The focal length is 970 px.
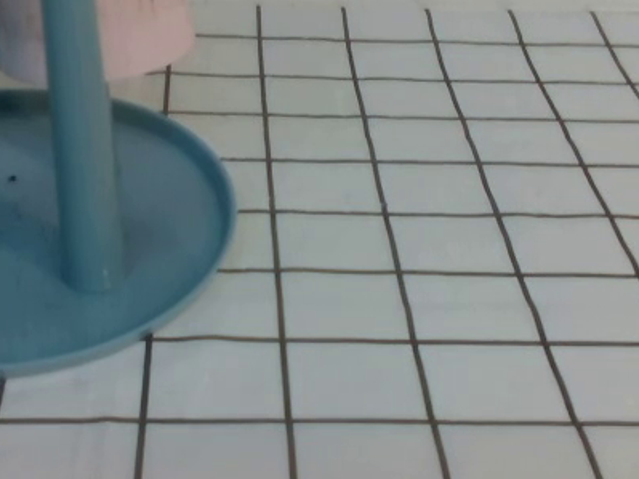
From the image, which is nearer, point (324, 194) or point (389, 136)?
point (324, 194)

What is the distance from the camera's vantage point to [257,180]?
1.431ft

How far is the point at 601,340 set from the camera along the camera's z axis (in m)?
0.370

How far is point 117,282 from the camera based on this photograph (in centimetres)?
36.6

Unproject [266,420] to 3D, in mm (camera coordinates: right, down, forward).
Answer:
(-18, 61, 321)

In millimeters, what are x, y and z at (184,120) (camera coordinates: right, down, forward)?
(-65, -57, 472)

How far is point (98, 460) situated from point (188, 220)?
12.9 cm

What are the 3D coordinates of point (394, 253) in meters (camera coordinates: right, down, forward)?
(0.031, 0.006, 0.402)

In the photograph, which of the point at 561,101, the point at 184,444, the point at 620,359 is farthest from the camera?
the point at 561,101

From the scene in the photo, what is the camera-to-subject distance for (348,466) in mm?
309

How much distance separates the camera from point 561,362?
358 mm

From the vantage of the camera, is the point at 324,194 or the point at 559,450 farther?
the point at 324,194

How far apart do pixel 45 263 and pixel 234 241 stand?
0.077 m

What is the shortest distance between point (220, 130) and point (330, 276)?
118 millimetres

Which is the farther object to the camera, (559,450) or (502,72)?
(502,72)

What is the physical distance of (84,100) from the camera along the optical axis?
318mm

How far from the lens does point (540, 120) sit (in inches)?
19.62

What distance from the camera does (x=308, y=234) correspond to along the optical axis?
1.334ft

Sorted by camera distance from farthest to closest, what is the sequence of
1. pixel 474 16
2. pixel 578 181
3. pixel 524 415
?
pixel 474 16 → pixel 578 181 → pixel 524 415

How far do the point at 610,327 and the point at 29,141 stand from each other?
263 mm

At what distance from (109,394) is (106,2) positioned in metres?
0.136

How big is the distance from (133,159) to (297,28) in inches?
6.45

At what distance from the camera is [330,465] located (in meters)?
0.308
